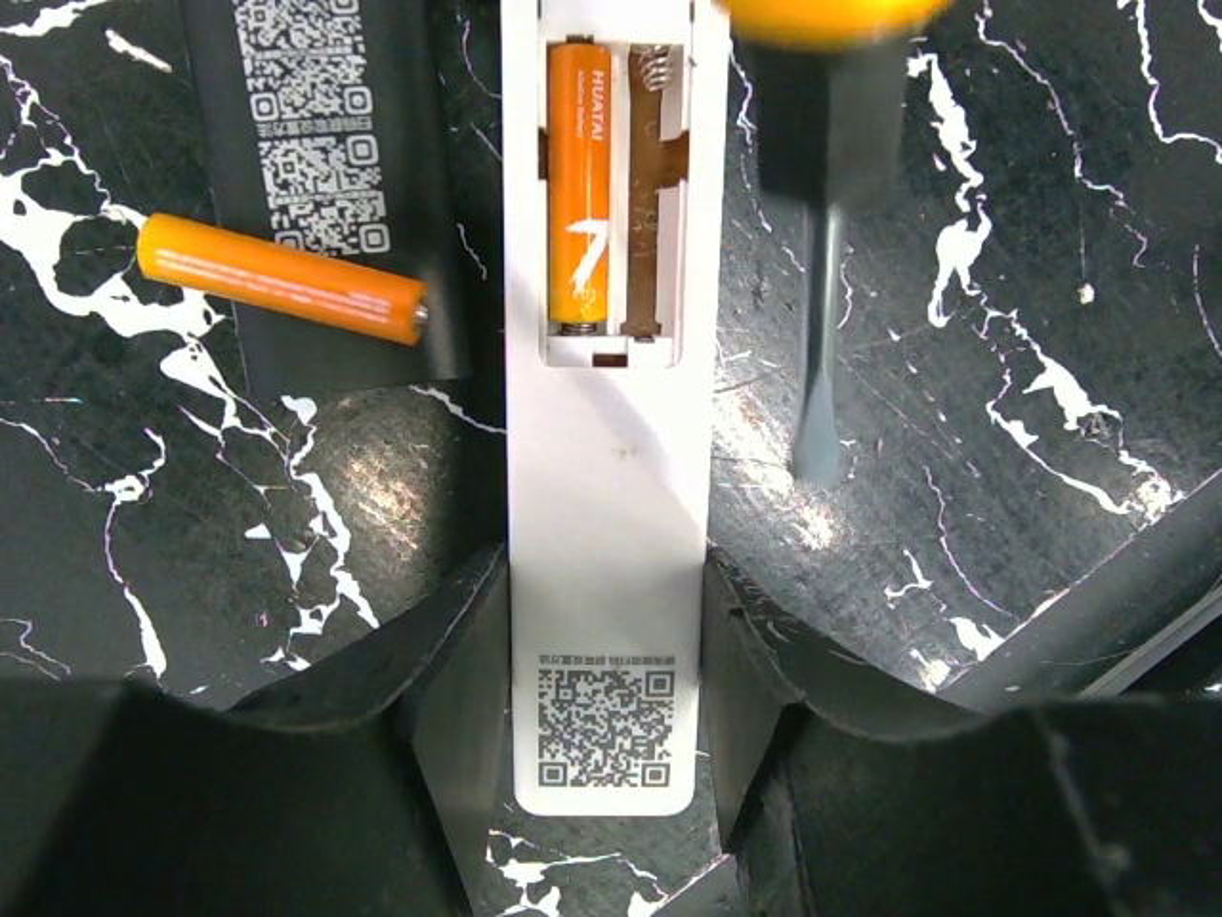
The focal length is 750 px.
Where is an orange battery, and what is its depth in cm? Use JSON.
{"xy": [184, 253], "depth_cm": 11.7}
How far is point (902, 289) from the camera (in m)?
0.15
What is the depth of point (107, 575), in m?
0.14
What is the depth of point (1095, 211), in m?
0.15
